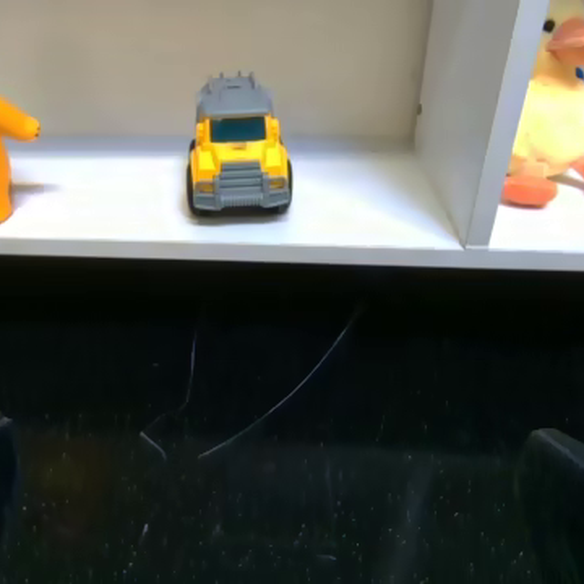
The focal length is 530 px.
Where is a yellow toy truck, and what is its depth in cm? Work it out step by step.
Position in the image: (239, 146)
Endpoints: (192, 143), (283, 143)
Span in pixels = 283 - 192 = 91 px
Real span ≈ 5.4 cm
Depth = focal length · real span / span in pixels = 530 · 5.4 / 91 = 31.5 cm
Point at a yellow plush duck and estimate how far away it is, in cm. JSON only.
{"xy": [560, 106], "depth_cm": 32.4}
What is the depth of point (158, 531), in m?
0.248
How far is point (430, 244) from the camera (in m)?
0.290
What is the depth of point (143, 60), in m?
0.437
